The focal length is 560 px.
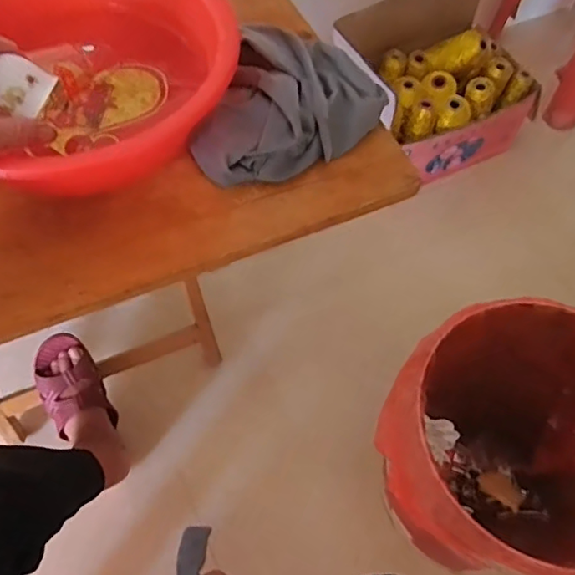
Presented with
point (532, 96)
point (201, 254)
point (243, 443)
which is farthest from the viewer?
point (532, 96)

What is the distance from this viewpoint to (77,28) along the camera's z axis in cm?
53.4

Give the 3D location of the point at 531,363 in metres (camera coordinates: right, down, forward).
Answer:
(0.337, 0.109, 0.772)

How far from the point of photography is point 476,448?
2.880 ft

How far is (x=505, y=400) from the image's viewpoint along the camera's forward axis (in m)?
0.83

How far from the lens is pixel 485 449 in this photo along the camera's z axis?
0.88 metres

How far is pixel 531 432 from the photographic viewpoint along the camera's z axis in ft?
2.83

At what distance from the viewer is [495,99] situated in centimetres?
114.9

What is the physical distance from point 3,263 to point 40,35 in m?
0.24

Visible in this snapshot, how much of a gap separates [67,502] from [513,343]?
60.8 cm

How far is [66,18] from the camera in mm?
530

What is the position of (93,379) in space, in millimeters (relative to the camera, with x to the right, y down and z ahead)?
(-291, 141, 831)

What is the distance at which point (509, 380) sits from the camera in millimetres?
805

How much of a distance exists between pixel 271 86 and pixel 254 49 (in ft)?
0.16

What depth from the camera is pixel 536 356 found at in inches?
29.89

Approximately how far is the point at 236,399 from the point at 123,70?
56.4 cm

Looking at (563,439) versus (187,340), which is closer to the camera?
(563,439)

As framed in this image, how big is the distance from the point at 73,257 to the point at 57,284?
25 mm

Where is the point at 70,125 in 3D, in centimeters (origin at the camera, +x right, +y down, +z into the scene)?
(-18.3, -13.4, 47.9)

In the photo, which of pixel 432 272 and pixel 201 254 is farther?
pixel 432 272

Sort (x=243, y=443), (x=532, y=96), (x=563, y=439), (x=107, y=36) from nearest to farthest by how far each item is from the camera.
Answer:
(x=107, y=36) → (x=563, y=439) → (x=243, y=443) → (x=532, y=96)

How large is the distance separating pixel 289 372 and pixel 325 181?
19.70 inches

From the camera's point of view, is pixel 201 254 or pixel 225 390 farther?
pixel 225 390
